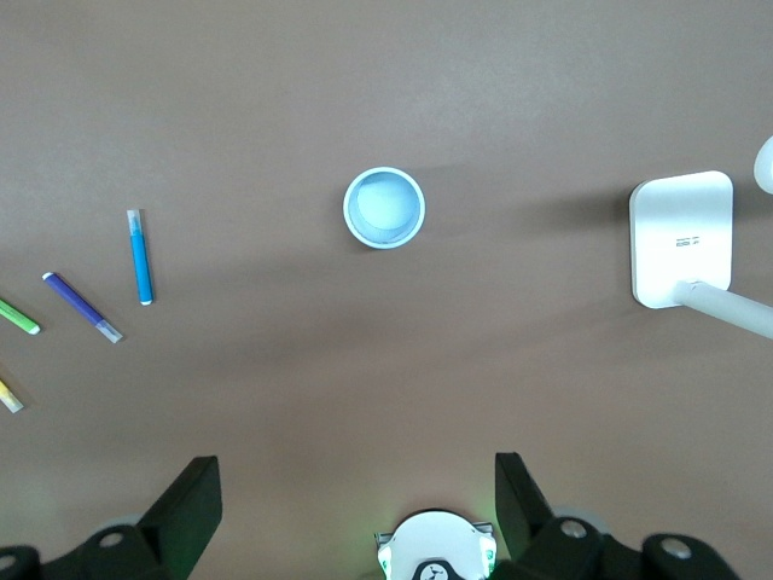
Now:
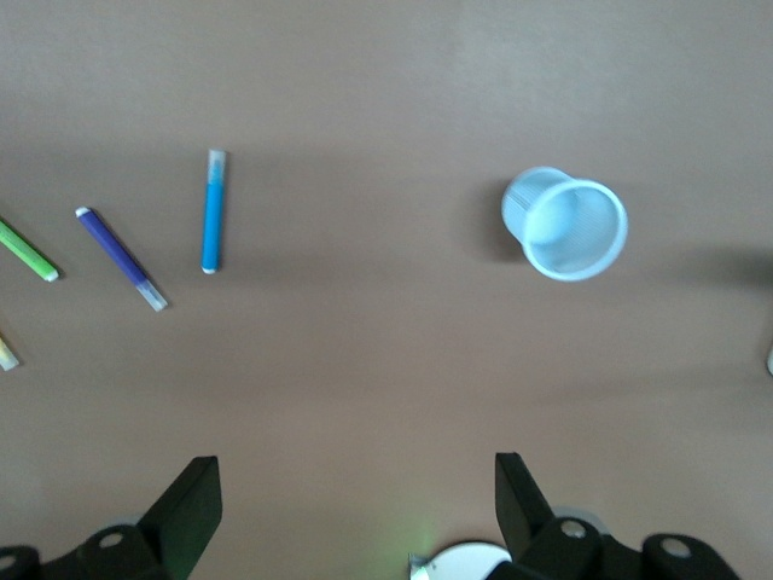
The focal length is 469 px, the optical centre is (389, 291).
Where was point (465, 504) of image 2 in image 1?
[408, 475]
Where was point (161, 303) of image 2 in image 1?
[117, 337]
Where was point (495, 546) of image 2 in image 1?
[446, 513]
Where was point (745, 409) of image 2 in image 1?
[631, 339]
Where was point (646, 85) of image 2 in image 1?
[438, 86]
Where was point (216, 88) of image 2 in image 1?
[123, 164]
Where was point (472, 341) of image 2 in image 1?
[367, 322]
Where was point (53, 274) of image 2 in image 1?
[36, 329]
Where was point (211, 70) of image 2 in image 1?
[117, 152]
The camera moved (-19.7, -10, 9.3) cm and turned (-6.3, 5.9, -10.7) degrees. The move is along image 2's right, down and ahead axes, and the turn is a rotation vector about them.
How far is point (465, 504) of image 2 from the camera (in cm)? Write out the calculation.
In image 1: (408, 475)
Lens distortion: small
Without the rotation = (408, 475) rotated by (6.3, -5.9, 10.7) degrees = (331, 415)
Disparity in x = 331 − 465 = -134 px
Pixels from centre = 331 − 389 = -58 px
Depth = (focal length × move right − pixels from centre × move ahead) ÷ disparity = (469 × (-19.7) − (-58) × 9.3) ÷ (-134) = (-9239.3 − (-539.4)) ÷ (-134) = -8699.9 ÷ (-134) = 64.9 cm
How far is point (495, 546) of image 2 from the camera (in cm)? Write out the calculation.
In image 1: (446, 513)
Lens distortion: small
Without the rotation = (446, 513) rotated by (6.3, -5.9, 10.7) degrees = (361, 454)
Disparity in x = 361 − 495 = -134 px
Pixels from centre = 361 − 389 = -28 px
Depth = (focal length × move right − pixels from centre × move ahead) ÷ disparity = (469 × (-19.7) − (-28) × 9.3) ÷ (-134) = (-9239.3 − (-260.4)) ÷ (-134) = -8978.9 ÷ (-134) = 67.0 cm
